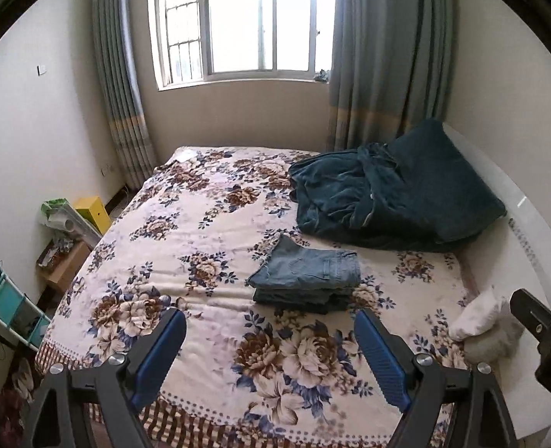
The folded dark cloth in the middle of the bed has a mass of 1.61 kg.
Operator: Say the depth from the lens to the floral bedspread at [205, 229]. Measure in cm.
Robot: 95.8 centimetres
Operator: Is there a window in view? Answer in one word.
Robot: Yes
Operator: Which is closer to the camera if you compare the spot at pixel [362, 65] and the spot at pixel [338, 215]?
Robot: the spot at pixel [338, 215]
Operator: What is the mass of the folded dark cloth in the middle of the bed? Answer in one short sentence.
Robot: The folded dark cloth has a mass of 1.61 kg.
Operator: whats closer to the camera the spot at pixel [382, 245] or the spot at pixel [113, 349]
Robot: the spot at pixel [113, 349]
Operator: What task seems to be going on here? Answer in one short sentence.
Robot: The gripper seems to be tidying a bed and handling folded dark cloth on it.
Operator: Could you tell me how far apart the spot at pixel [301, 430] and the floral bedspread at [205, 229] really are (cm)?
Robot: 81.0 centimetres
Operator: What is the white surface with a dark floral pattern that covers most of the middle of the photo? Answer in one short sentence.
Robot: It is a bed covered with a floral sheet.
